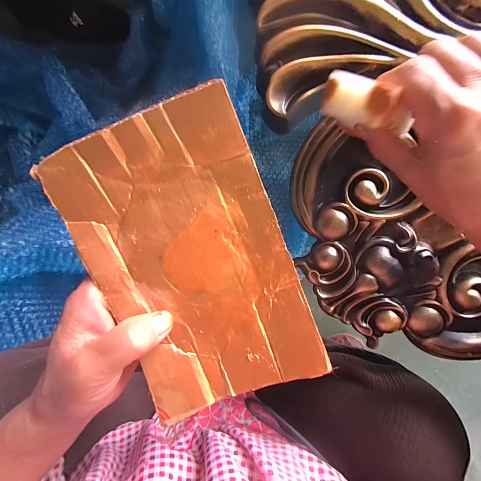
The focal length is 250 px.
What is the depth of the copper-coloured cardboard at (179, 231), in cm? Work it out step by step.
Endpoints: (125, 120), (232, 396)
True size ≈ 16.8 cm
Apparent size = √((232 − 125)² + (396 − 120)²) = 296 px
Depth = focal length × true size / apparent size = 250 × 16.8 / 296 = 14.2 cm
